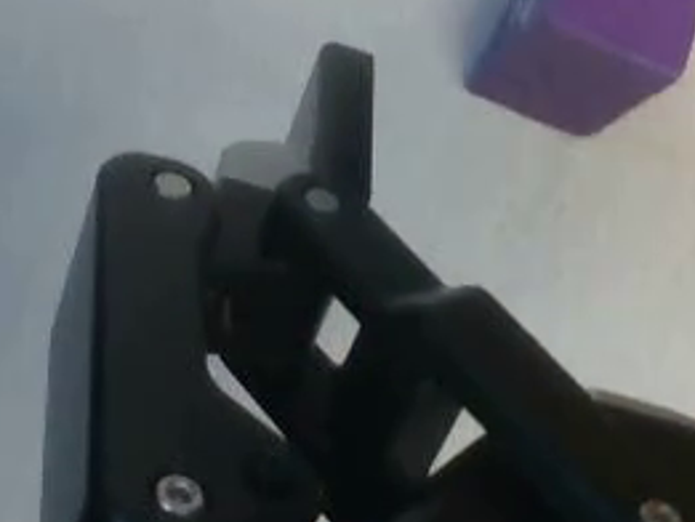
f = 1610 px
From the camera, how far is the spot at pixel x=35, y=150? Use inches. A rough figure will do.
That's 13 in.
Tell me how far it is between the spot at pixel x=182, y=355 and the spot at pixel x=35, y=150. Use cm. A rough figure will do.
The distance is about 19 cm.
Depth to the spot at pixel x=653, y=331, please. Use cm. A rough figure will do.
Roughly 36 cm from the viewpoint.
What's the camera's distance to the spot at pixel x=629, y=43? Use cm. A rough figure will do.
It's roughly 29 cm from the lens.
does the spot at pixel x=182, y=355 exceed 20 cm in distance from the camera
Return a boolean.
False
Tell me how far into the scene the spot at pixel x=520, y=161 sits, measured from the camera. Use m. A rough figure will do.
Close to 0.34 m.
